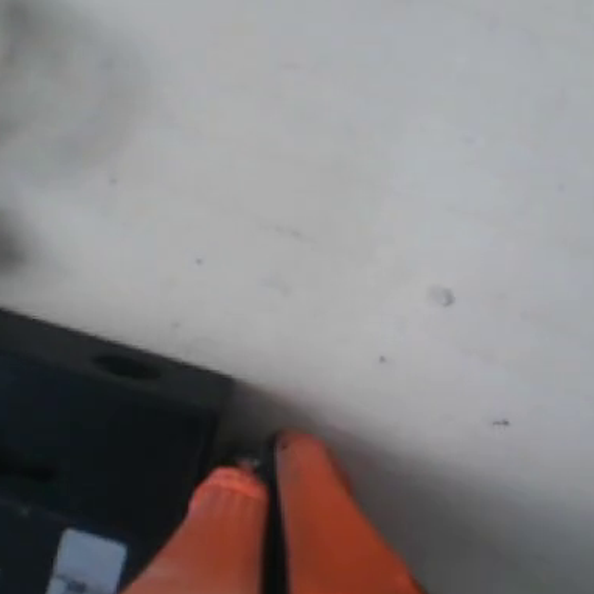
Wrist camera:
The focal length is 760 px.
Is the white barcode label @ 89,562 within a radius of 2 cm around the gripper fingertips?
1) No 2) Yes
1)
